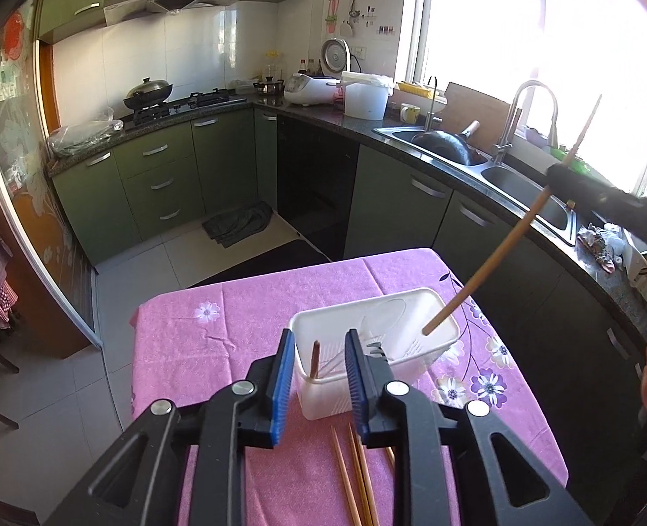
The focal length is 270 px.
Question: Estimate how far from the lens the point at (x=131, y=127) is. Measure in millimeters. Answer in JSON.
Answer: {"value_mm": 1087}

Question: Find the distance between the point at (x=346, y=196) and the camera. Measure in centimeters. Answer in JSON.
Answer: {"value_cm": 113.7}

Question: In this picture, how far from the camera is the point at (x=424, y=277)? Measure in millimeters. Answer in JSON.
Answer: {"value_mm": 490}

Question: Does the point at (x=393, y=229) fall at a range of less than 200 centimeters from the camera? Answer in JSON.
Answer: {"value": true}

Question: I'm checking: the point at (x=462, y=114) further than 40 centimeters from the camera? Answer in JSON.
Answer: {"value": true}

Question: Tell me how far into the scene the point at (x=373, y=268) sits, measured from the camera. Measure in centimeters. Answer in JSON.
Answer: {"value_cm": 49.7}

